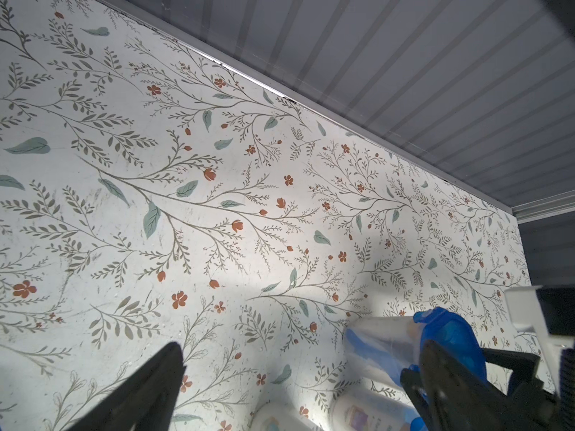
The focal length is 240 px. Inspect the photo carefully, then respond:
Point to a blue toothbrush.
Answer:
(364,345)

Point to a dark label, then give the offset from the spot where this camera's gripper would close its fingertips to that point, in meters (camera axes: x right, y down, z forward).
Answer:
(359, 412), offset (0.078, 0.159, 0.175)

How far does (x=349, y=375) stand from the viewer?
33.0 centimetres

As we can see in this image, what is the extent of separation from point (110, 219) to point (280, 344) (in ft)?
0.778

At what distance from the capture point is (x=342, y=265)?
14.79 inches

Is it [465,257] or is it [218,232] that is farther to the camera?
[465,257]

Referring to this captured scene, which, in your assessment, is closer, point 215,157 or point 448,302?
point 215,157

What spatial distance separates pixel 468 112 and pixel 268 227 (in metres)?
0.436

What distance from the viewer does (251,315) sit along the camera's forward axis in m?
0.299

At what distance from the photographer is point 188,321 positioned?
27.1 cm

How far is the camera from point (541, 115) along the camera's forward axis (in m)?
0.426

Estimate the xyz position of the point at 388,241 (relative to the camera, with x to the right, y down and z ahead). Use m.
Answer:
(0.185, 0.045, 0.431)

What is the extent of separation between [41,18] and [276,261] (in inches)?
15.34

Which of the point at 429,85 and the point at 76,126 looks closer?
the point at 76,126

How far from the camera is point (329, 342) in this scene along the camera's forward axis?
13.08 inches

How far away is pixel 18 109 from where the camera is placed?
26.2 cm

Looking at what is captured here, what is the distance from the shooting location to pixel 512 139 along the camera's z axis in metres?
0.484

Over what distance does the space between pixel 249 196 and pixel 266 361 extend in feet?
0.650

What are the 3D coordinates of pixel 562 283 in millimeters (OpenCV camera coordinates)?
(709, 163, 589)
